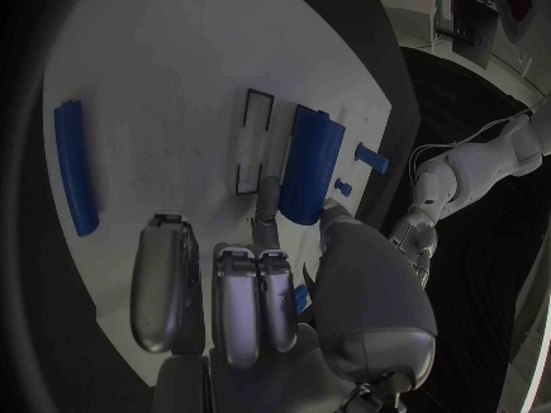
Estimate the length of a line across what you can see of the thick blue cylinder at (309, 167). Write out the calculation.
Real span ≈ 3.0 cm
Endpoints: (287, 163), (332, 172)
Span in pixels = √((332 - 287)² + (172 - 163)²) = 46 px
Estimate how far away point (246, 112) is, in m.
0.09
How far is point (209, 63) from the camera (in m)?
0.07
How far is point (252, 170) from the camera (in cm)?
11.1
